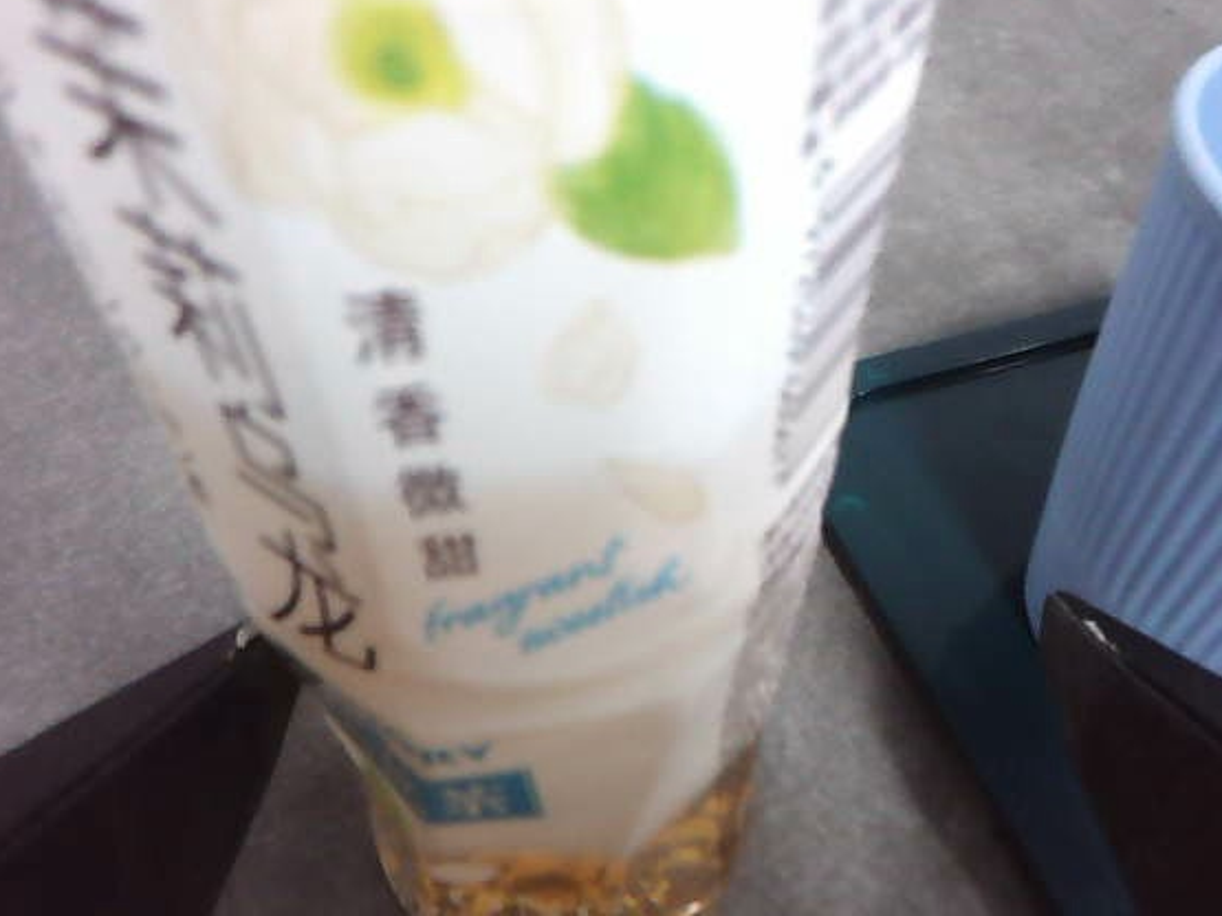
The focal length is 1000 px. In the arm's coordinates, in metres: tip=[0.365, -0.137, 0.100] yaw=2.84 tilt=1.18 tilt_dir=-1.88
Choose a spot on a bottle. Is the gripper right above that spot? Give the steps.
Bottle: pixel (507, 366)
Where the gripper would land: (680, 867)
Gap right in the image ≈ -0.011 m
Gap up in the image ≈ -0.025 m (measured parallel to the ground, though from here the point appears above the landing spot)
Image right, in the arm's axes = (cos(yaw), sin(yaw)) = (cos(2.84), sin(2.84)) = (-0.955, 0.297)
Image up, in the arm's axes = (-sin(yaw), cos(yaw)) = (-0.297, -0.955)
Move = gap right × image right + gap up × image up = -0.011 × (-0.955, 0.297) + (-0.025) × (-0.297, -0.955) = (0.018, 0.021) m
New position = tip + move = (0.365, -0.137) + (0.018, 0.021) = (0.383, -0.116) m
Length of the move = √(0.018² + 0.021²) = 0.028 m
Lined up (within 0.02 m)? 0.028 ≥ 0.02, so no
